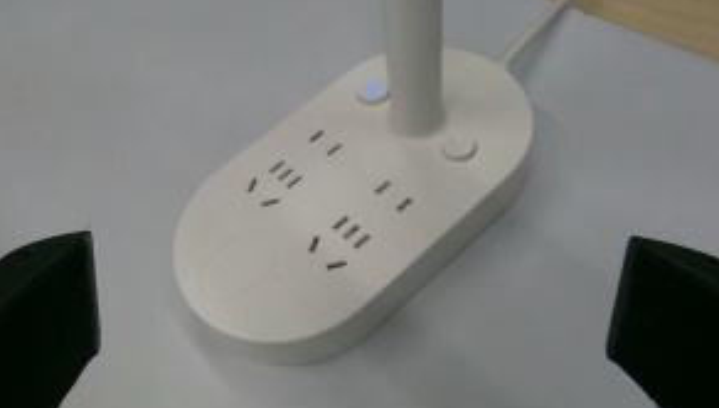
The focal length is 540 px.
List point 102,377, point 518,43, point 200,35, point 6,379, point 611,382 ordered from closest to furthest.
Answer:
point 6,379 < point 611,382 < point 102,377 < point 518,43 < point 200,35

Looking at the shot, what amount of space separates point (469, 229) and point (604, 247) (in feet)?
0.186

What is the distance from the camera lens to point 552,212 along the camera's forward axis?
0.247 metres

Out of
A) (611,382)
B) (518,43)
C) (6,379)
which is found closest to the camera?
(6,379)

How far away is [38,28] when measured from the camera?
1.265 feet

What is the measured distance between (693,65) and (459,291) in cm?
16.8

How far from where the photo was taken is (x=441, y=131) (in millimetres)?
241

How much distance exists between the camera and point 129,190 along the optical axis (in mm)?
285

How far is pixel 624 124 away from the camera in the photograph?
0.881 ft

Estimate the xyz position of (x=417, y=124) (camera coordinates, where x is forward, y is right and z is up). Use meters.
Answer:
(0.234, 0.024, 0.034)

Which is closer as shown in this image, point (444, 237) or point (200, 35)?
point (444, 237)

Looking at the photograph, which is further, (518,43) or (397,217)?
(518,43)

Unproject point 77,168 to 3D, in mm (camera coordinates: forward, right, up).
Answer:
(300, -167, 21)

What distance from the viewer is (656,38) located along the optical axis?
296 millimetres

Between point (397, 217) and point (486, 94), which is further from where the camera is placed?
point (486, 94)

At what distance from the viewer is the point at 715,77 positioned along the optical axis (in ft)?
0.907

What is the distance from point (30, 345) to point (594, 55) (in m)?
0.297

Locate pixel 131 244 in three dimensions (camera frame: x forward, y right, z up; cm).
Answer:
(26.5, -11.8, -2.1)

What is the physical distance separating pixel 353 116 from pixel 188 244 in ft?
0.314

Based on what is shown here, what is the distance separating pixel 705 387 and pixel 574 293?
0.150 meters

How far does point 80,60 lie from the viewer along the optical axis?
35.6cm

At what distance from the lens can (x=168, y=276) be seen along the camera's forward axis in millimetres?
252

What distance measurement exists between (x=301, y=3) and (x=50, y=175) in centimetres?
19.4
